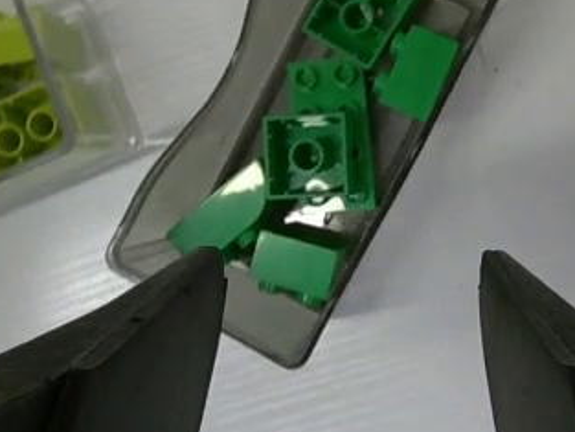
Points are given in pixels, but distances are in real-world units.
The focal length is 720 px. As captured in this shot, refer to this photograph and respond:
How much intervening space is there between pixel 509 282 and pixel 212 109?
0.570ft

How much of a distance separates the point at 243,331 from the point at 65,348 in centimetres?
15.8

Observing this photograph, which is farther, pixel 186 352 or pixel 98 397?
pixel 186 352

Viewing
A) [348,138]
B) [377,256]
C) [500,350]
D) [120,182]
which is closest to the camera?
[500,350]

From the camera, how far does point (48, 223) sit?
0.337 meters

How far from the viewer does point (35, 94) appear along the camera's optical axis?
31.2 cm

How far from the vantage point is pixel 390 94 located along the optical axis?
0.861 feet

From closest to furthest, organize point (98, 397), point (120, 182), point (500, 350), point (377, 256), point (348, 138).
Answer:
1. point (98, 397)
2. point (500, 350)
3. point (348, 138)
4. point (377, 256)
5. point (120, 182)

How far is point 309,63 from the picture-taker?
0.285m

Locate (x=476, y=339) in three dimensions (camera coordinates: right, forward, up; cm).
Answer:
(7.9, 29.6, -5.1)

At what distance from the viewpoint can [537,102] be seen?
11.19 inches

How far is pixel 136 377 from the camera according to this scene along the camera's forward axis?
0.335ft

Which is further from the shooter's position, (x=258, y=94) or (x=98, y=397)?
(x=258, y=94)

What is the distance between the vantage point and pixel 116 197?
32.9 centimetres

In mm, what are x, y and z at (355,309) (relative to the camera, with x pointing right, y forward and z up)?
(29, 307, -39)

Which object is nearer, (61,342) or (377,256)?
(61,342)

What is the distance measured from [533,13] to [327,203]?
0.115m

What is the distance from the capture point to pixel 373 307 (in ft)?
1.002

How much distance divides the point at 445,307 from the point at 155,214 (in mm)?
124

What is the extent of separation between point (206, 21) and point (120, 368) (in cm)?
24.2

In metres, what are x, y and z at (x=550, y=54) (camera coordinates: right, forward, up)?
(0.107, 0.282, 0.066)

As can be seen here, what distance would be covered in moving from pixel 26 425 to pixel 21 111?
27.0 centimetres

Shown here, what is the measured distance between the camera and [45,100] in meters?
0.319
